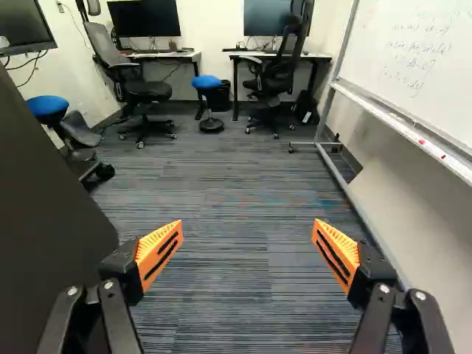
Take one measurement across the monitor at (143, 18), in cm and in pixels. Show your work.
Physical size ≈ 81.1 cm
Edges: (112, 19), (178, 17)
Size in the image = sqrt((178 - 112)^2 + (19 - 17)^2) = 66 px
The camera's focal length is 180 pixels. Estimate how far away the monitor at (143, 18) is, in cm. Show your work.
Distance = focal length * physical size / size in the image = 180 * 81.1 / 66 = 221.2 cm
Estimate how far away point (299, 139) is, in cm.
212.6
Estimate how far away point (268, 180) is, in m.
1.543
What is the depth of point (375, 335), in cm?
7.9
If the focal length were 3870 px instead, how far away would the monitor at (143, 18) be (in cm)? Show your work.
Distance = focal length * physical size / size in the image = 3870 * 81.1 / 66 = 4755.4 cm
